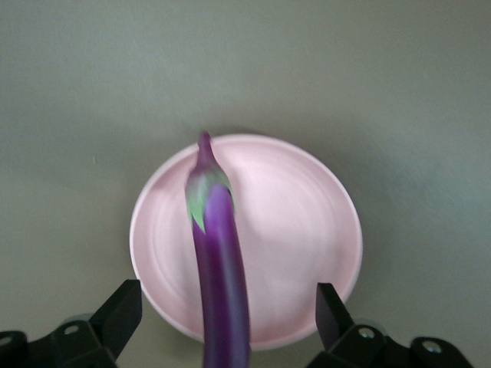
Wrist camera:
In gripper-forward terms, how far away is the purple eggplant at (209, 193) from the tips?
A) 10cm
B) 6cm

B)

wrist cam: the purple eggplant above or below the jaws' center line, how far
A) up: 5cm
B) down: 5cm

A)

How far does the pale pink plate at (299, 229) sit from the gripper fingertips?
A) 6cm
B) 24cm
C) 12cm
D) 3cm

C)

Does the purple eggplant lie left or right of the jaws?
A) left
B) right

A)

